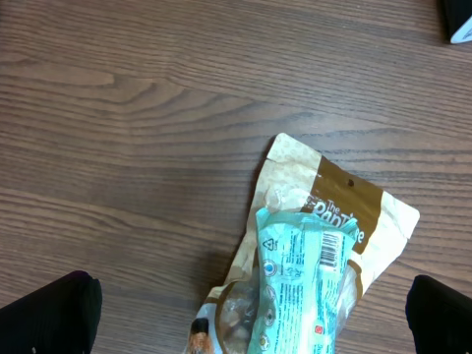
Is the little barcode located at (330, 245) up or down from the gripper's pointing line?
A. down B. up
A. down
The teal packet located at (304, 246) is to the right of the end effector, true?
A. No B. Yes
B. Yes
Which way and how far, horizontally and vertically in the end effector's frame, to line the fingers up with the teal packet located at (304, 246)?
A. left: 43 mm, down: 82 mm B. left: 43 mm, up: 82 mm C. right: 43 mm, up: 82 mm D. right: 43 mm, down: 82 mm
D. right: 43 mm, down: 82 mm
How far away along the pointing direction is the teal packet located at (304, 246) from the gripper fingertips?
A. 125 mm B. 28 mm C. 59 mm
A. 125 mm
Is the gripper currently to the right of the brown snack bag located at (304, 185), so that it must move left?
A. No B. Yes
A. No
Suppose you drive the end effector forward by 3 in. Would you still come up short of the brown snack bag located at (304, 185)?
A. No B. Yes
B. Yes
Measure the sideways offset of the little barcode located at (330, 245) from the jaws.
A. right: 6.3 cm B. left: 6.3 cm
A. right: 6.3 cm
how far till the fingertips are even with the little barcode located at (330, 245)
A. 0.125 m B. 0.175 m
A. 0.125 m
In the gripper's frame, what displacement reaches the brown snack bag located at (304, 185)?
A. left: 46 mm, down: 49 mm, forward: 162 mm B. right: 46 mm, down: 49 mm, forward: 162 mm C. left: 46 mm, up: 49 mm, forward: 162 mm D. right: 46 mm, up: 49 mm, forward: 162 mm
B. right: 46 mm, down: 49 mm, forward: 162 mm
